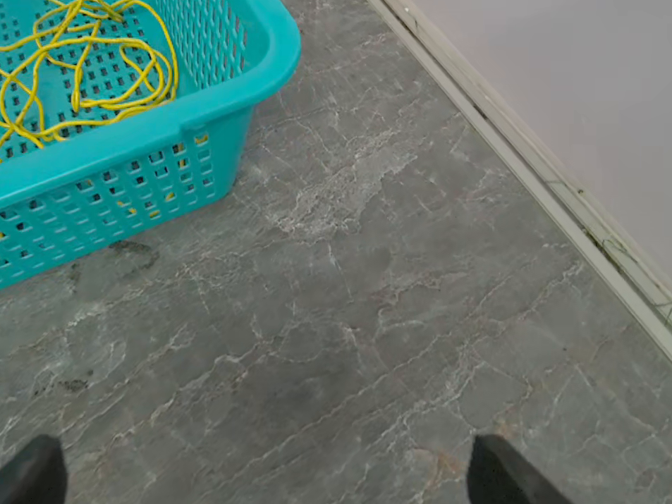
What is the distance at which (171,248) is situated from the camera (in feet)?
0.839

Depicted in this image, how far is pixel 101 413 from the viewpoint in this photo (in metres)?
0.216

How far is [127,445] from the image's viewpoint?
211 millimetres

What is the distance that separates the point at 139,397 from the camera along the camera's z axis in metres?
0.220

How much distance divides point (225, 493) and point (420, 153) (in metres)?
0.202

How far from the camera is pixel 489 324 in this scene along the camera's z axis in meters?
0.252

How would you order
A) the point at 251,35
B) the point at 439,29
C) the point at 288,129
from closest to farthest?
the point at 251,35
the point at 288,129
the point at 439,29

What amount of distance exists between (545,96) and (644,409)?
178mm

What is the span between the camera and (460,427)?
0.229 metres

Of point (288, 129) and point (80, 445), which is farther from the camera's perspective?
point (288, 129)

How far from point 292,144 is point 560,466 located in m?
0.200

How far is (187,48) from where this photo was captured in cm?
29.1

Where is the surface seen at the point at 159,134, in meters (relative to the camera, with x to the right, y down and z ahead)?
(-0.064, -0.040, 0.159)

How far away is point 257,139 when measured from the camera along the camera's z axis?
295mm

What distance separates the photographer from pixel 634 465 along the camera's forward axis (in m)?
0.229

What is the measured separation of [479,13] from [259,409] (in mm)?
298

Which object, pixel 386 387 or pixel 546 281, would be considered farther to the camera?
pixel 546 281

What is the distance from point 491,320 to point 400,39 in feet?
0.663

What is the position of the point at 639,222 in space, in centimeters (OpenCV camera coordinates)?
(16.8, -1.9, 29.8)

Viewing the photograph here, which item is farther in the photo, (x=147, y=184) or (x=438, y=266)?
(x=438, y=266)

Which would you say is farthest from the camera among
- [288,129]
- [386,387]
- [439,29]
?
[439,29]

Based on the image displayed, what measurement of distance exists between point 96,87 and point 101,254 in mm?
129

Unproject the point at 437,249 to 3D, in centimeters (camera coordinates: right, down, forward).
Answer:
(5.2, -0.4, 26.9)
